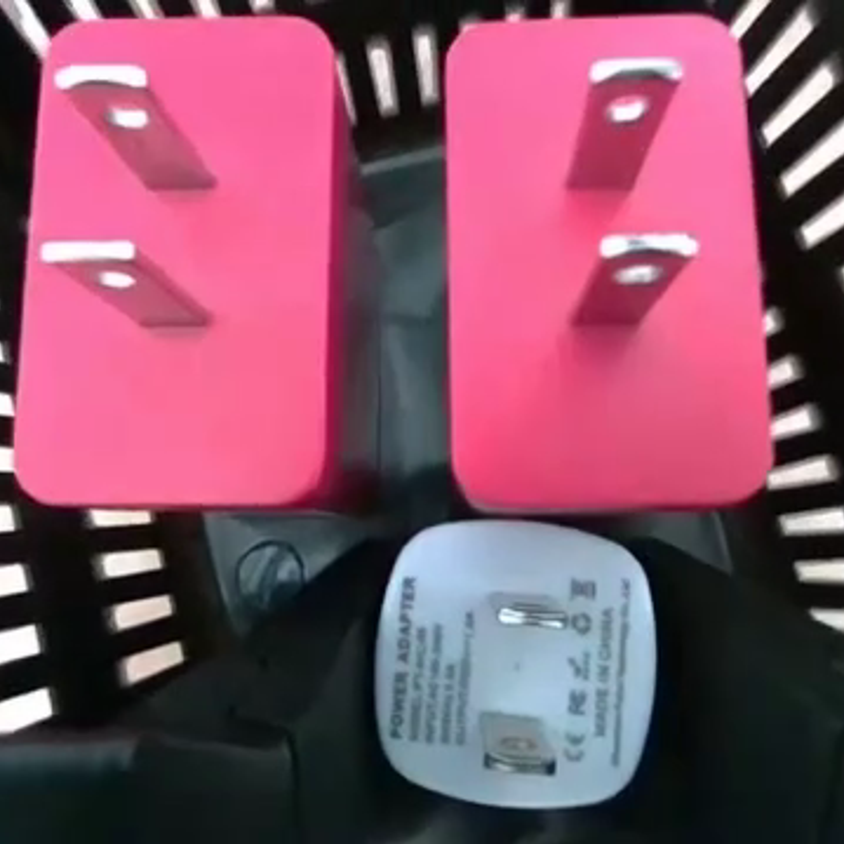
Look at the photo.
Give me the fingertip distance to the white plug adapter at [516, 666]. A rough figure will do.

My estimate: 3 centimetres.

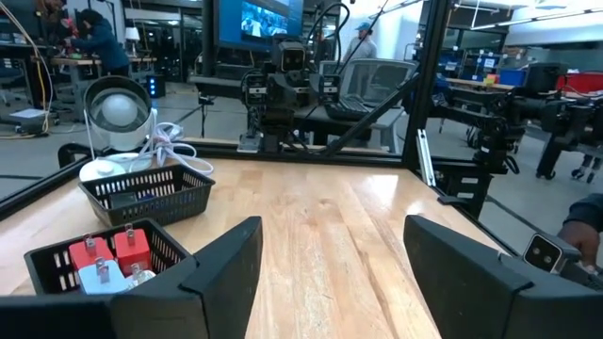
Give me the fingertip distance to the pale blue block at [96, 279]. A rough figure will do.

My estimate: 24 centimetres.

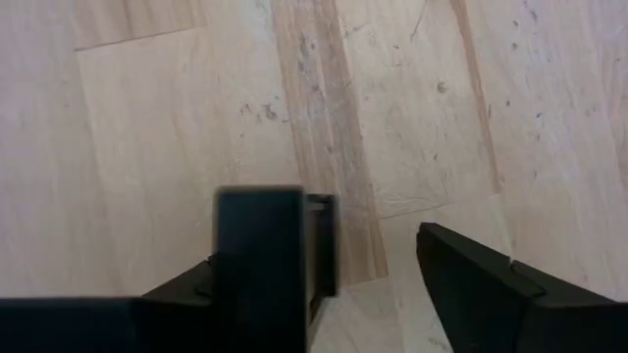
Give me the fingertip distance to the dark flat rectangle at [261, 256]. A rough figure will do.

My estimate: 6 centimetres.

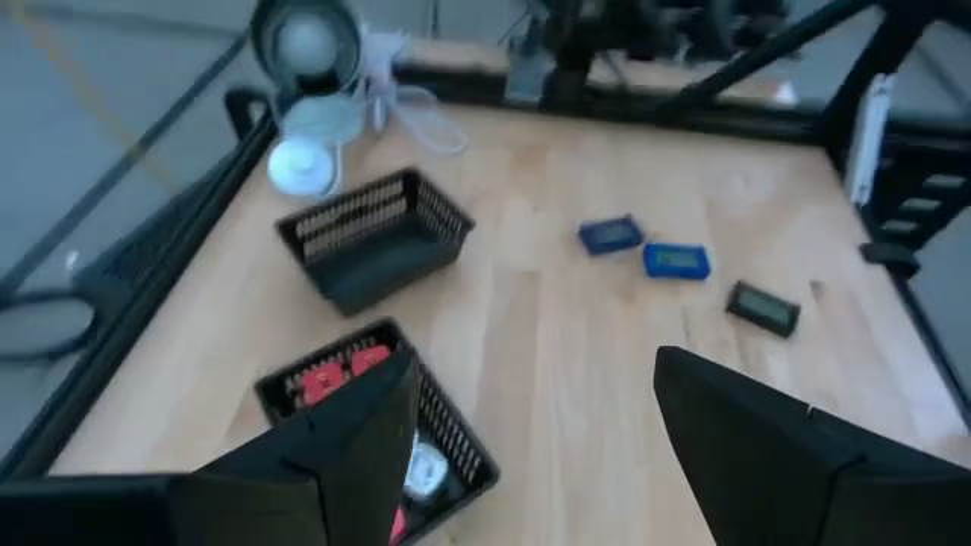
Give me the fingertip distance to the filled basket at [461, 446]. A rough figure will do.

My estimate: 26 centimetres.

